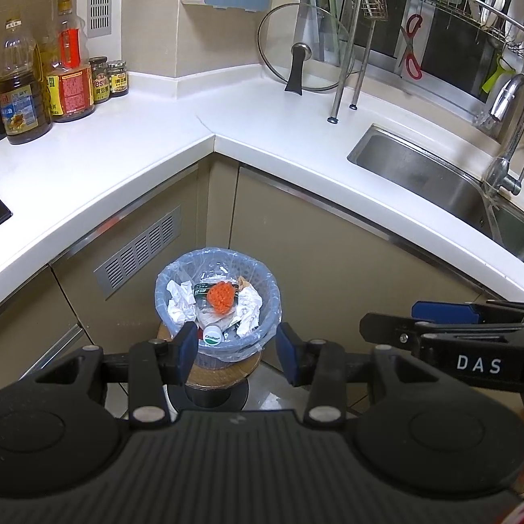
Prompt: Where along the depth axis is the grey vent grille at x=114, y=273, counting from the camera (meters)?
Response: 0.508

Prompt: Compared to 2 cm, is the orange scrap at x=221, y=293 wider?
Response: Yes.

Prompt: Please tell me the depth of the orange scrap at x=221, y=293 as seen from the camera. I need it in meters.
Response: 0.556

